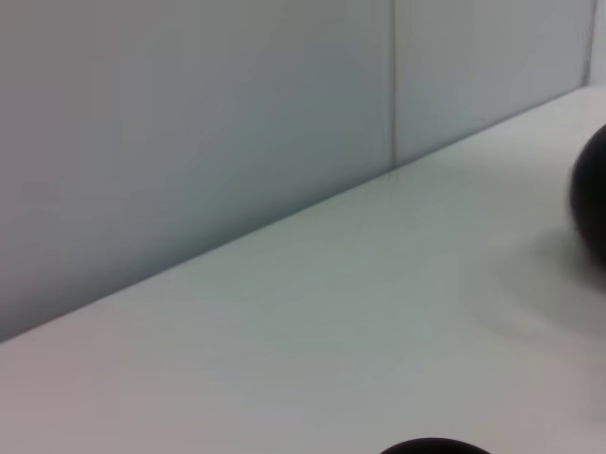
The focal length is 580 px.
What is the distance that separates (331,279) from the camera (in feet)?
1.24

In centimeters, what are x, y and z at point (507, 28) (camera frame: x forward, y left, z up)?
(64.3, -23.3, 22.2)

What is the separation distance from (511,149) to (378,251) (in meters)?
0.26

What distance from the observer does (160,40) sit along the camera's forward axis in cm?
37.4

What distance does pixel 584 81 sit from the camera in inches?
32.27

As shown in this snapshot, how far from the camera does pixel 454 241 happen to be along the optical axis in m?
0.41

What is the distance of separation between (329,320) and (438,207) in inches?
7.18

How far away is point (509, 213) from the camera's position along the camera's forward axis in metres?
0.45

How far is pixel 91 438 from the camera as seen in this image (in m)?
0.27

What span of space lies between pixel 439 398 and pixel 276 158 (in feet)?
0.85

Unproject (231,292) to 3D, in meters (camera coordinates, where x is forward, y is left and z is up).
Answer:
(0.376, 0.042, -0.042)

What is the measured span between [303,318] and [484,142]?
379mm

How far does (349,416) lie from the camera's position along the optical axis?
26.1cm

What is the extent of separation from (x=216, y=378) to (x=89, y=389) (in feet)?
0.21

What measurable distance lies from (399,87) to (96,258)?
1.047ft

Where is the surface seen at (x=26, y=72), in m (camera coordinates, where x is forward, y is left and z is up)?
(0.328, 0.152, 0.089)

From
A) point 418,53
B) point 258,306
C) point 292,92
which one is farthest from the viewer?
point 418,53

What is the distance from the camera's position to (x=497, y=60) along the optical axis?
648 mm

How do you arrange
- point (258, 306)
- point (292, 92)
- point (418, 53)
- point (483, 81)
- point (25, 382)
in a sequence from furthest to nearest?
point (483, 81) > point (418, 53) > point (292, 92) > point (258, 306) > point (25, 382)

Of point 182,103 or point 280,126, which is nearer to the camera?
point 182,103

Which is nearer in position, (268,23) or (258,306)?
(258,306)

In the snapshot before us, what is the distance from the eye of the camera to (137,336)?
341 mm

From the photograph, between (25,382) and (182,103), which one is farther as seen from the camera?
(182,103)
